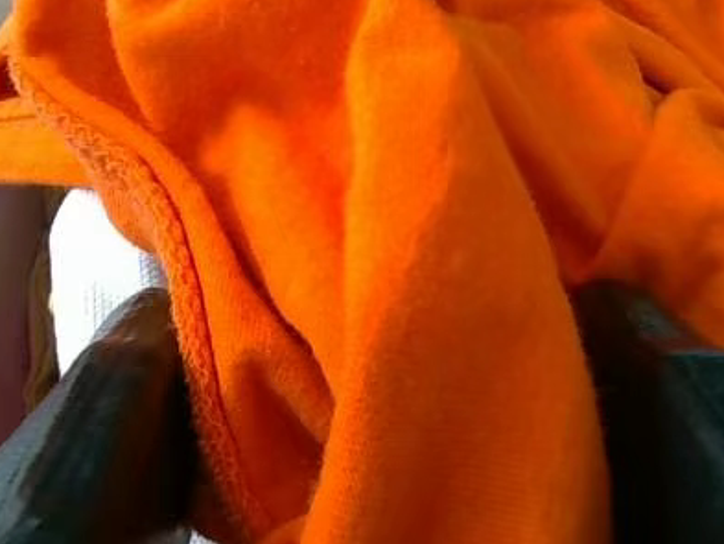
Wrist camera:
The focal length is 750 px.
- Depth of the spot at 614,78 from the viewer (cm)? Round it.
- 11 centimeters
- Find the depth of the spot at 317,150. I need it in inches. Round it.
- 3 inches
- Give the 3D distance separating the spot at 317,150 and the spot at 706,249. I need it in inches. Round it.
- 2 inches
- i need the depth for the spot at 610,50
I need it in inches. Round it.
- 4 inches
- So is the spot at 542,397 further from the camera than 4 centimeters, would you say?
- yes
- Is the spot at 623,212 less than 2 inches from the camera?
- no
